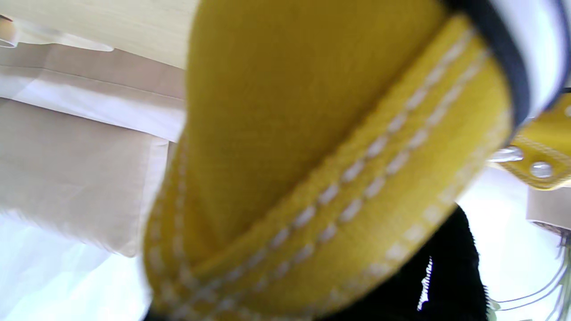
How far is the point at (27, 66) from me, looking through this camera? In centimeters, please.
roughly 48.2 centimeters
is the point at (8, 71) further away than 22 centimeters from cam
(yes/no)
yes
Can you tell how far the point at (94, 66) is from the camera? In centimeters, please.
roughly 48.2 centimeters
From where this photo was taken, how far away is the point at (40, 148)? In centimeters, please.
roughly 46.5 centimeters
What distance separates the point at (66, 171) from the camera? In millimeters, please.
roughly 465 millimeters
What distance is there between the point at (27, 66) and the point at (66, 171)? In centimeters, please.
roughly 23.4 centimeters
